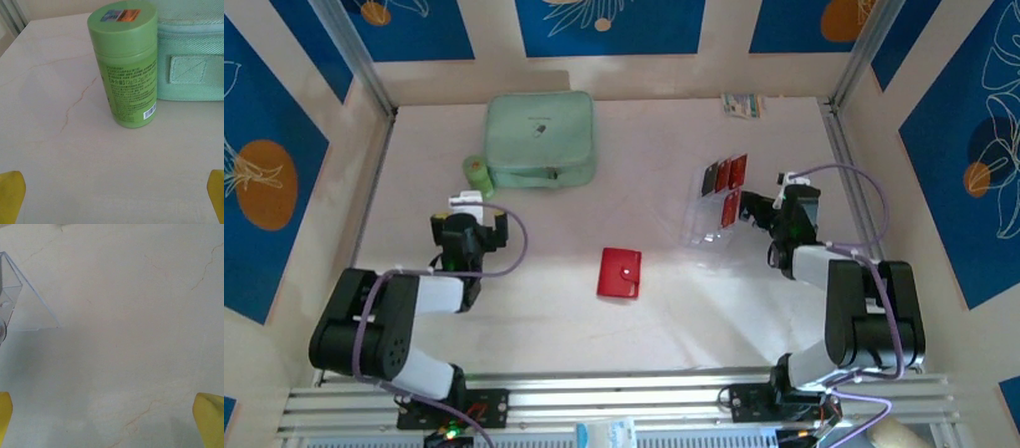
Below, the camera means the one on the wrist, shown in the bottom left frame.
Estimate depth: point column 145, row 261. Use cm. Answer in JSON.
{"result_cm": 22.7}
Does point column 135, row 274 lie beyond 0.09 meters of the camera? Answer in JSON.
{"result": true}
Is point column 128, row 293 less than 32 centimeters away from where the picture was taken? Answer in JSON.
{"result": true}
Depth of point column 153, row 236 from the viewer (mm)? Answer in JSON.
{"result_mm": 246}
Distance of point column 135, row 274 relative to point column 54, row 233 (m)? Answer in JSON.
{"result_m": 0.170}
